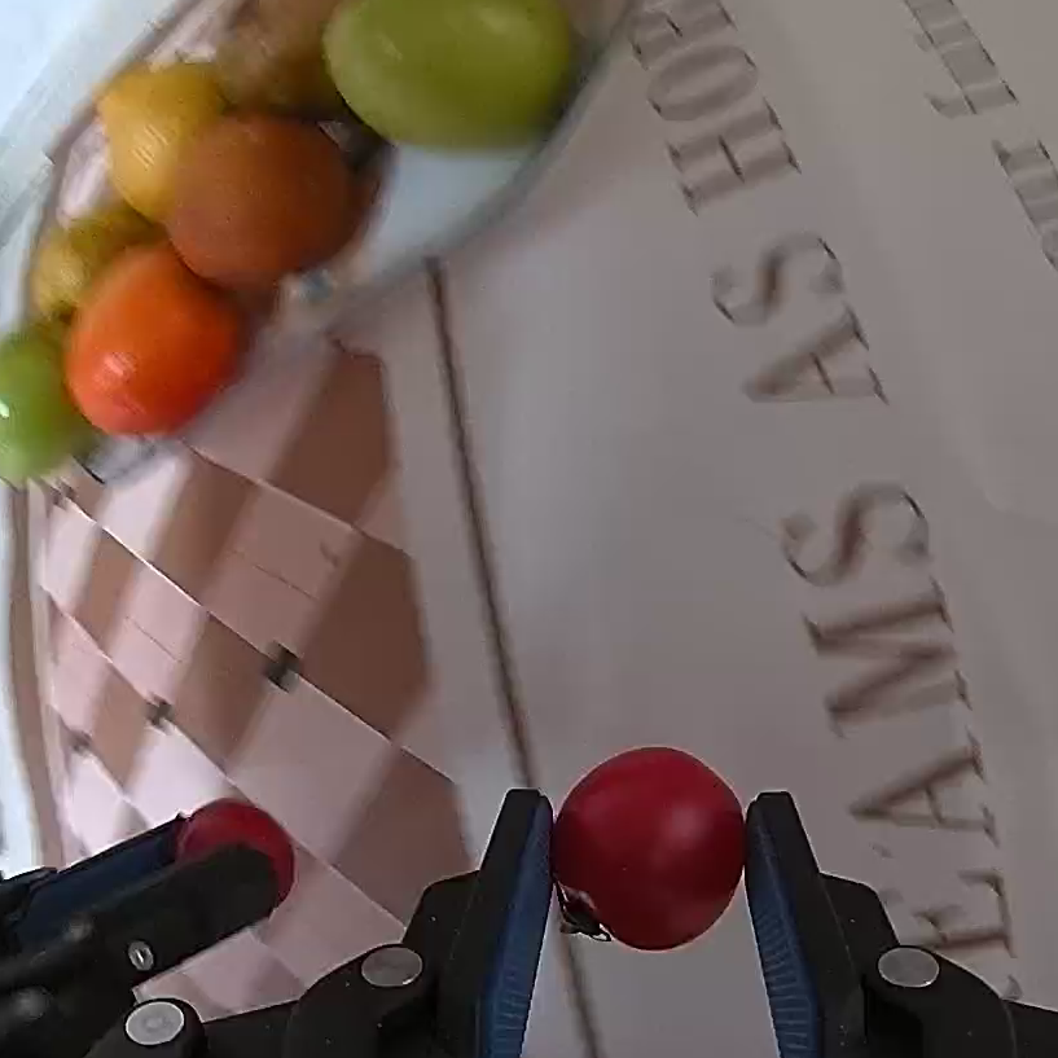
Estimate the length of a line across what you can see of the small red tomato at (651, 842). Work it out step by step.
Actual size ~ 2.8 cm
Endpoints: (602, 927), (699, 762)
Size in pixels = sqrt((699 - 602)**2 + (927 - 762)**2) = 191 px
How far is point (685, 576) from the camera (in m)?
0.171
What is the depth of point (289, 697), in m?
0.225
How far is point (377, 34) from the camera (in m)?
0.138
